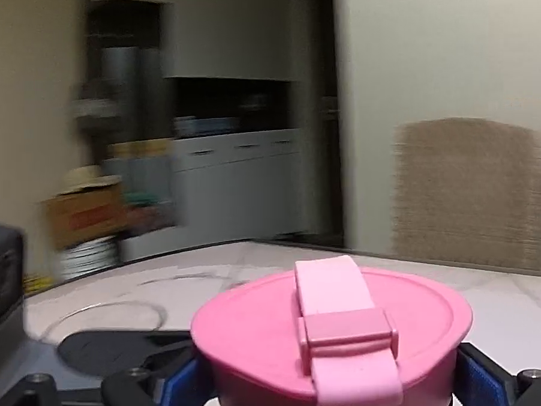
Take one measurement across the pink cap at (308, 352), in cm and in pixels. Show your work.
Actual span ≈ 7.9 cm
Edge pixels: (192, 321), (451, 391)
Span in pixels = √((451 − 192)² + (391 − 321)²) = 268 px
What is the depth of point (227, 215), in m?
2.688
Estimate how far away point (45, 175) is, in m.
1.940
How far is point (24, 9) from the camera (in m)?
1.631
